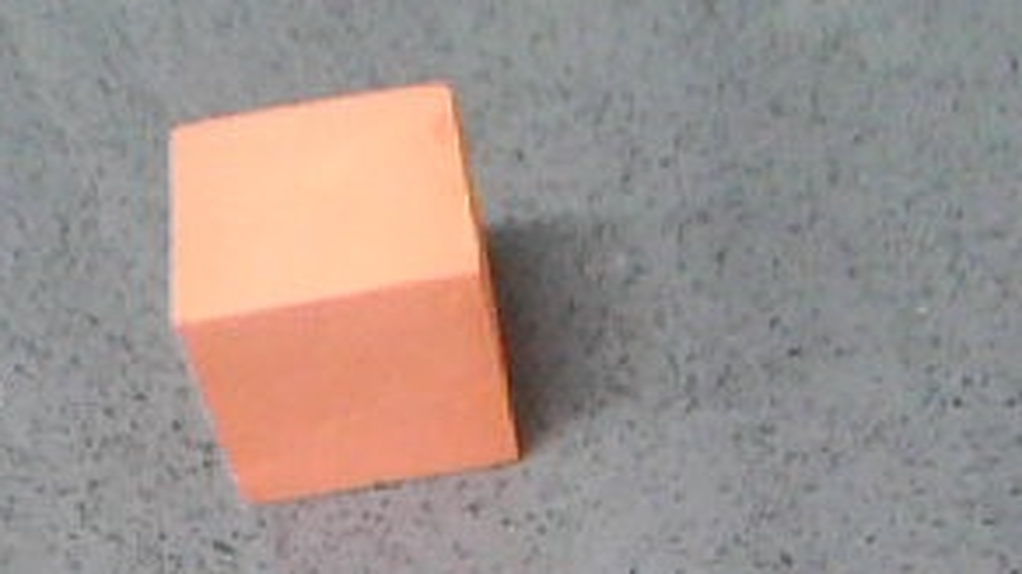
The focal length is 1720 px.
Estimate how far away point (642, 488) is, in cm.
36.9
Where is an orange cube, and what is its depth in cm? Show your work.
Position in the image: (327, 246)
Opposite edges: (300, 107), (363, 484)
Apparent size = √((363 - 300)² + (484 - 107)²) = 382 px
Real size ≈ 8.1 cm
Depth = focal length × real size / apparent size = 1720 × 8.1 / 382 = 36.5 cm
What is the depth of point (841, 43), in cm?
45.0
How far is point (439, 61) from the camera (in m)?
0.465
